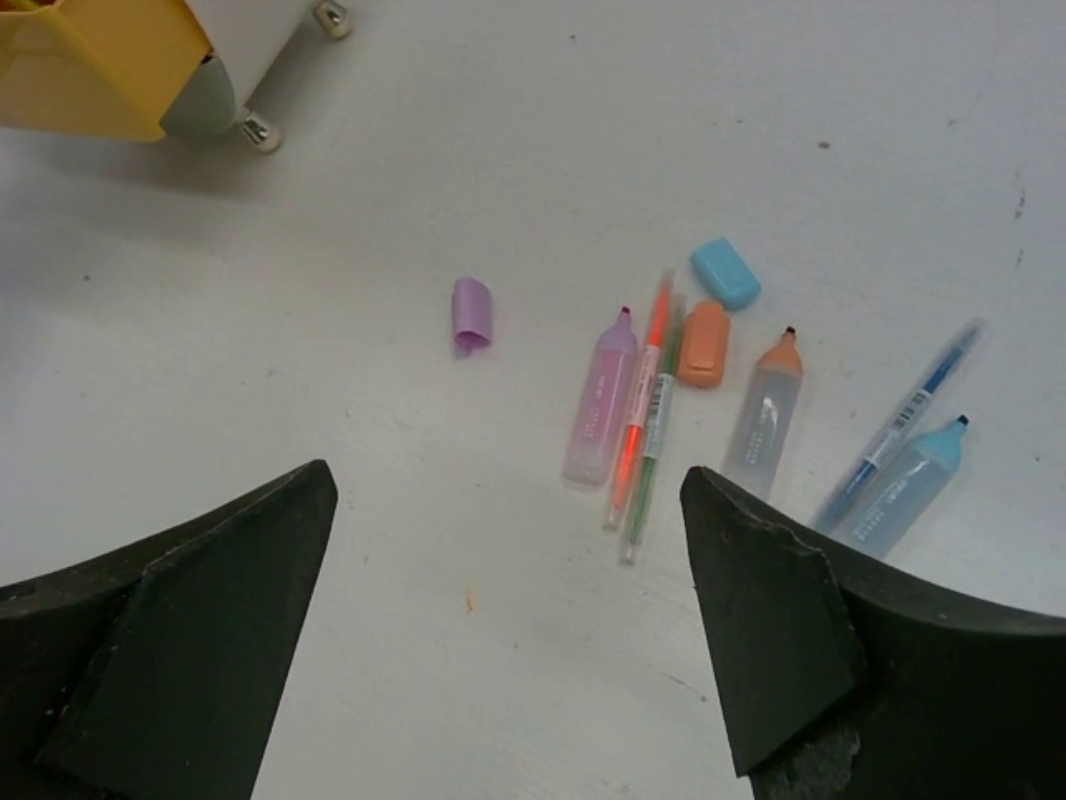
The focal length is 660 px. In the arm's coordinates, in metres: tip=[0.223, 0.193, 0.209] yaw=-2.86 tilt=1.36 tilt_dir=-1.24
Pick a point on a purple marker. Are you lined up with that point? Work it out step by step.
Purple marker: at (597, 425)
Where the gripper would land, going straight down: (606, 617)
Gap right in the picture: about 0.001 m
Gap up in the picture: about 0.096 m
Picture right, in the arm's axes = (cos(yaw), sin(yaw)) = (cos(-2.86), sin(-2.86)) = (-0.961, -0.278)
Picture up, in the arm's axes = (-sin(yaw), cos(yaw)) = (0.278, -0.961)
Move = gap right * picture right + gap up * picture up = 0.001 * (-0.961, -0.278) + 0.096 * (0.278, -0.961) = (0.026, -0.093) m
New position = tip + move = (0.223, 0.193) + (0.026, -0.093) = (0.249, 0.100) m
Length of the move = sqrt(0.026^2 + (-0.093)^2) = 0.097 m
Lined up (within 0.02 m)? 0.097 >= 0.02, so no
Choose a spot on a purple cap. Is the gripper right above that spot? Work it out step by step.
Purple cap: at (472, 299)
Where the gripper would land, going straight down: (606, 617)
Gap right in the picture: about -0.069 m
Gap up in the picture: about 0.180 m
Picture right, in the arm's axes = (cos(yaw), sin(yaw)) = (cos(-2.86), sin(-2.86)) = (-0.961, -0.278)
Picture up, in the arm's axes = (-sin(yaw), cos(yaw)) = (0.278, -0.961)
Move = gap right * picture right + gap up * picture up = -0.069 * (-0.961, -0.278) + 0.180 * (0.278, -0.961) = (0.116, -0.154) m
New position = tip + move = (0.223, 0.193) + (0.116, -0.154) = (0.339, 0.039) m
Length of the move = sqrt(0.116^2 + (-0.154)^2) = 0.193 m
Lined up (within 0.02 m)? 0.193 >= 0.02, so no
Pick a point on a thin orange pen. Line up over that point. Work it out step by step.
Thin orange pen: at (660, 312)
Where the gripper would land, going straight down: (606, 617)
Gap right in the picture: about 0.039 m
Gap up in the picture: about 0.165 m
Picture right, in the arm's axes = (cos(yaw), sin(yaw)) = (cos(-2.86), sin(-2.86)) = (-0.961, -0.278)
Picture up, in the arm's axes = (-sin(yaw), cos(yaw)) = (0.278, -0.961)
Move = gap right * picture right + gap up * picture up = 0.039 * (-0.961, -0.278) + 0.165 * (0.278, -0.961) = (0.008, -0.169) m
New position = tip + move = (0.223, 0.193) + (0.008, -0.169) = (0.231, 0.024) m
Length of the move = sqrt(0.008^2 + (-0.169)^2) = 0.169 m
Lined up already (within 0.02 m)? 0.169 >= 0.02, so no
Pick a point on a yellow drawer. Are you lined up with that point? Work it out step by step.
Yellow drawer: at (90, 67)
Where the gripper would land, going straight down: (606, 617)
Gap right in the picture: about -0.240 m
Gap up in the picture: about 0.260 m
Picture right, in the arm's axes = (cos(yaw), sin(yaw)) = (cos(-2.86), sin(-2.86)) = (-0.961, -0.278)
Picture up, in the arm's axes = (-sin(yaw), cos(yaw)) = (0.278, -0.961)
Move = gap right * picture right + gap up * picture up = -0.240 * (-0.961, -0.278) + 0.260 * (0.278, -0.961) = (0.303, -0.183) m
New position = tip + move = (0.223, 0.193) + (0.303, -0.183) = (0.526, 0.010) m
Length of the move = sqrt(0.303^2 + (-0.183)^2) = 0.354 m
Lined up (within 0.02 m)? 0.354 >= 0.02, so no
